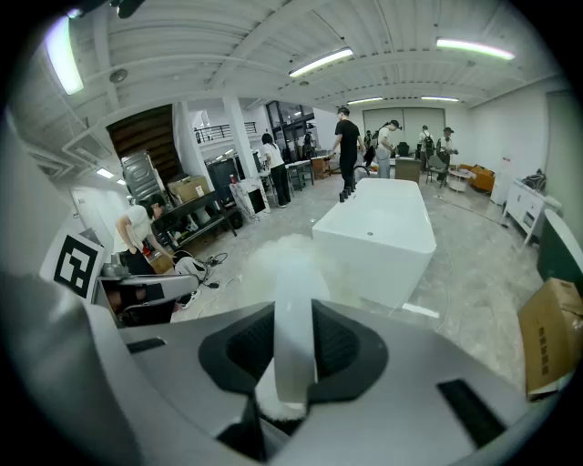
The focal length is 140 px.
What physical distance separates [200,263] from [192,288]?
1670 millimetres

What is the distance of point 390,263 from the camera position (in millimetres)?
684

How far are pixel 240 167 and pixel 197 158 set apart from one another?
1083 mm

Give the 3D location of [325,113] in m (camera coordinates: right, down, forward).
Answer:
(1.439, -5.642, 5.092)

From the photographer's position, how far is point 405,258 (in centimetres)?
60.9

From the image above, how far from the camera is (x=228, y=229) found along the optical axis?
2.635 m

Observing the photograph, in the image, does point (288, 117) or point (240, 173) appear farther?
point (288, 117)

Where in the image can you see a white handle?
(296,336)

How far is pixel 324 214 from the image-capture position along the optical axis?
2.321 m

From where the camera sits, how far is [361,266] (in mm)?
838

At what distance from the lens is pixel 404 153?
421.7cm

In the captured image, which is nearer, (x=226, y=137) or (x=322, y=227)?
(x=322, y=227)

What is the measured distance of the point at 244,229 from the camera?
246.5 centimetres

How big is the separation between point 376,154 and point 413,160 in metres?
0.831

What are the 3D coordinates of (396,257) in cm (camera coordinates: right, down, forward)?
(55.2, 12.3, 64.1)

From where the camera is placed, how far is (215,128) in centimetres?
598.8

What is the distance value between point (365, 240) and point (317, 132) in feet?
23.870

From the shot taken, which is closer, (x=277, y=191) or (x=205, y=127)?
(x=277, y=191)

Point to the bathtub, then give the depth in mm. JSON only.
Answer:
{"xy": [383, 246], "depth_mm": 666}
